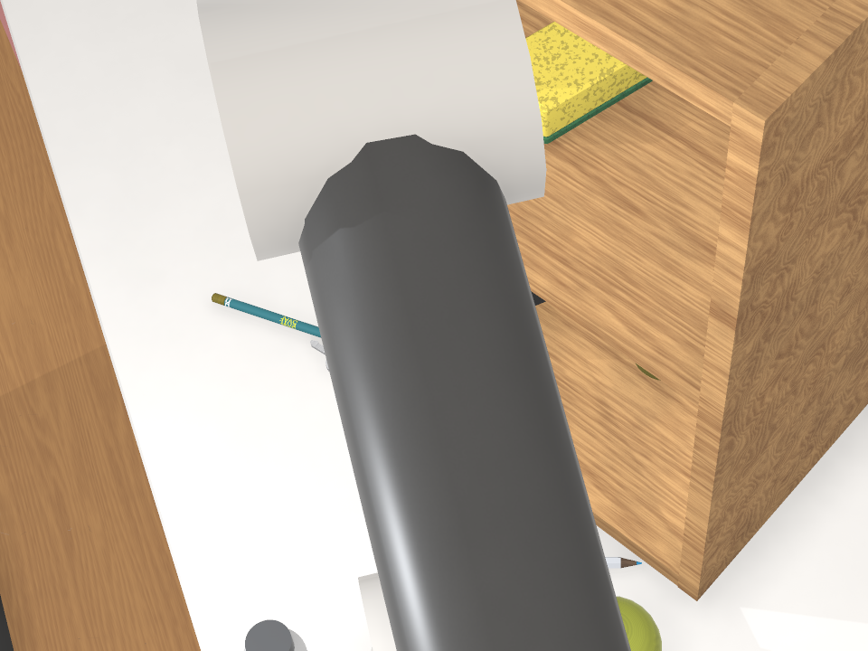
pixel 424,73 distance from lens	529 millimetres
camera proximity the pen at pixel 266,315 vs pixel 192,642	the pen at pixel 266,315
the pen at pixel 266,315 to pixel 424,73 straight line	787 millimetres
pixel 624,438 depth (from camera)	1209 millimetres
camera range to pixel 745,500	1099 millimetres
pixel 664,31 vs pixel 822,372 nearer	pixel 664,31
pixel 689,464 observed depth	1194 millimetres
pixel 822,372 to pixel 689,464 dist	159 millimetres
